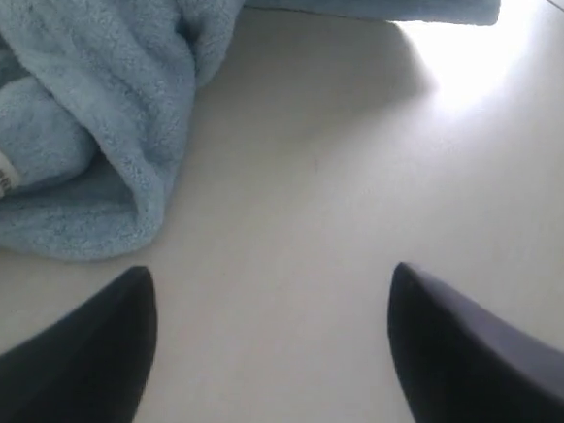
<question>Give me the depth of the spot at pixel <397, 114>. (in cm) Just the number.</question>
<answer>34.3</answer>
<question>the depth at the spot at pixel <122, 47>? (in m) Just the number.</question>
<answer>0.220</answer>
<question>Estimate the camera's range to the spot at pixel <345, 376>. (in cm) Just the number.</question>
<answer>22.5</answer>
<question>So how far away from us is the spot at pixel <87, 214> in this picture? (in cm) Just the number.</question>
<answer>20.7</answer>
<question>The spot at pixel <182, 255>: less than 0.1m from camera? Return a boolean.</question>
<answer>False</answer>
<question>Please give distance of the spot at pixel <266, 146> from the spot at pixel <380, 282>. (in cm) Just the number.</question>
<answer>10.3</answer>
